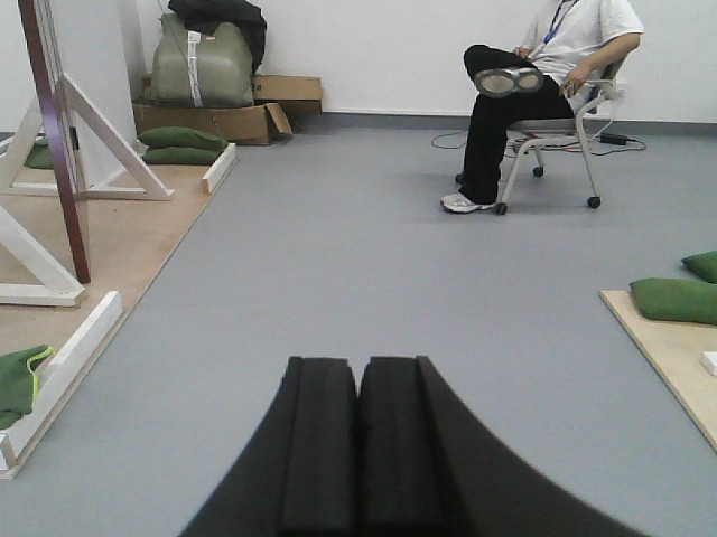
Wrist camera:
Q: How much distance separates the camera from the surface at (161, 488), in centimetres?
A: Its depth is about 117.9 cm.
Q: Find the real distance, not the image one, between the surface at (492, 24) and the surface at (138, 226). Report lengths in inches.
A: Looks like 105.4 in.
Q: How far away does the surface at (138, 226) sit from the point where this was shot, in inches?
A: Looks like 92.9 in.
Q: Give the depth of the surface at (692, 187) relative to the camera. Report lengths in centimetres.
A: The camera is 306.7 cm from the surface at (692, 187).
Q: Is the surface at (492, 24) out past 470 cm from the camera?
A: nope
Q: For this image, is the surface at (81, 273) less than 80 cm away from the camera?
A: nope
